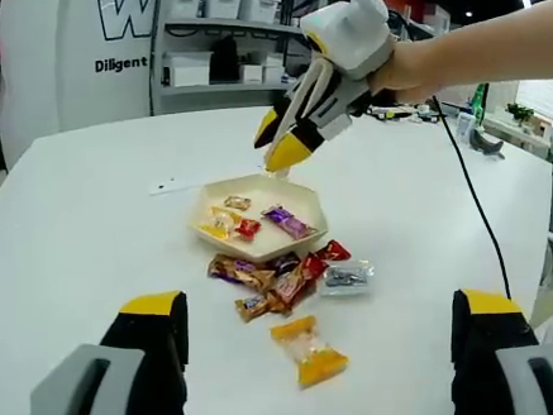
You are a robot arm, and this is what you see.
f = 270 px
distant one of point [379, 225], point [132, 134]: Point [132, 134]
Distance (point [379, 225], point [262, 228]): 20.1 cm
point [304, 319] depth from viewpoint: 27.3 cm
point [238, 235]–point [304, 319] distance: 15.8 cm
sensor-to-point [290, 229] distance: 39.5 cm
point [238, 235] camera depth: 38.1 cm
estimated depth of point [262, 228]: 41.1 cm
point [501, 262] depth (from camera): 33.8 cm
